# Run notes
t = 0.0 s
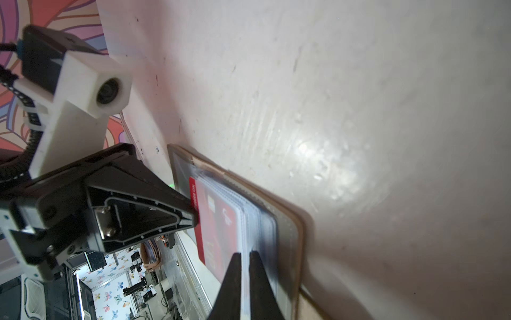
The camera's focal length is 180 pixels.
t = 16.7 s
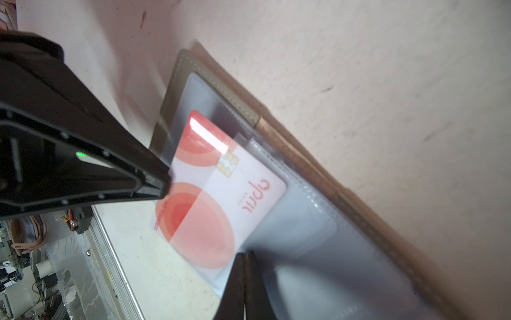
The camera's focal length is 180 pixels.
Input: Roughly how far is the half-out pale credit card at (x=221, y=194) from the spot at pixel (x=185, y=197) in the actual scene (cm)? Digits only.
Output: 2.4
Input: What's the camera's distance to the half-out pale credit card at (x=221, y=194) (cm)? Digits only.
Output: 9.0
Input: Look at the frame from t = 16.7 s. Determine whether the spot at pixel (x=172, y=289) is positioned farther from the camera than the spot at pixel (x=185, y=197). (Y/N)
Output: Y
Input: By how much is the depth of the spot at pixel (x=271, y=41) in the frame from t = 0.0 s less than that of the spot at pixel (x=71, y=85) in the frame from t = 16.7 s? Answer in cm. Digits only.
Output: 2.5
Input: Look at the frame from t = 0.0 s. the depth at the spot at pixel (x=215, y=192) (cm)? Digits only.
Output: 11.5
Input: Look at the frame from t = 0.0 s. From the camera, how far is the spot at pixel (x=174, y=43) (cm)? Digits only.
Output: 12.0
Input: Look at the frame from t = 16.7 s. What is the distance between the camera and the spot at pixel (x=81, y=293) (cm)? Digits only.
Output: 36.6
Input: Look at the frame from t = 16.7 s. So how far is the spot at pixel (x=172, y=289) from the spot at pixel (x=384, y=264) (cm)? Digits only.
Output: 16.8
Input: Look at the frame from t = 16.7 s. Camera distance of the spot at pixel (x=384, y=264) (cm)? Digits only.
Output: 6.3
